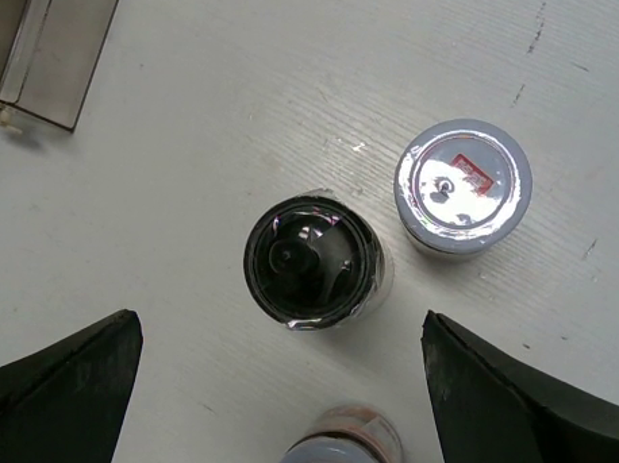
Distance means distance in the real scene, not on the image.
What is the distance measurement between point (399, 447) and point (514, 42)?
262 mm

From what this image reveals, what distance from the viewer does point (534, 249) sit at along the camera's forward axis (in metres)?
0.322

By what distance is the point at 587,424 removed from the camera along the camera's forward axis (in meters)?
0.073

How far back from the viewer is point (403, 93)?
35.0 cm

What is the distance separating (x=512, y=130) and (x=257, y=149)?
0.544 ft

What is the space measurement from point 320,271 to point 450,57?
19.2 centimetres

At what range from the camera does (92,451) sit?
0.114 meters

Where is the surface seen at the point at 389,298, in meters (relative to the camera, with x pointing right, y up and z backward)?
(0.051, -0.043, -0.337)

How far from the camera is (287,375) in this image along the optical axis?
1.132 feet

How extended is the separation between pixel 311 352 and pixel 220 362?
0.209 feet

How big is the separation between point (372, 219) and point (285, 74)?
117 mm

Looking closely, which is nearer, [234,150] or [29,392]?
[29,392]

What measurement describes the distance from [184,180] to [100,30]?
137 mm

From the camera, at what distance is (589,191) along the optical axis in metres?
0.319

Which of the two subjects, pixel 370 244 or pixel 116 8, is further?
pixel 116 8

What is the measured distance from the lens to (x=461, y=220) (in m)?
0.240

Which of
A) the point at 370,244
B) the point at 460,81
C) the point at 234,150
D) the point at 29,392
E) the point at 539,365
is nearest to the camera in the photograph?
the point at 29,392

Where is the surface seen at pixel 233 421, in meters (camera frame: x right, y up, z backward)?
(-0.052, -0.129, -0.349)

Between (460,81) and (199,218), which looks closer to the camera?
(460,81)

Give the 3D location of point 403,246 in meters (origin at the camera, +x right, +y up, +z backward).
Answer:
(0.060, -0.010, -0.339)

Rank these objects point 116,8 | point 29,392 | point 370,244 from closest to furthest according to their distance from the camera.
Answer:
point 29,392, point 370,244, point 116,8

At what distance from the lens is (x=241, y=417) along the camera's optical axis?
348 mm

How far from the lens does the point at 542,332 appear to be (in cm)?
31.5
